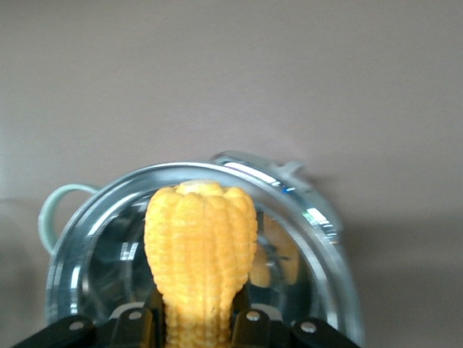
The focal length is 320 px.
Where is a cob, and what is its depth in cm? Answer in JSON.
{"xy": [200, 261], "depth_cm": 12.4}
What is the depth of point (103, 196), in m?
0.246
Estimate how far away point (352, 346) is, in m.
0.099
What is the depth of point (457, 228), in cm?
30.4
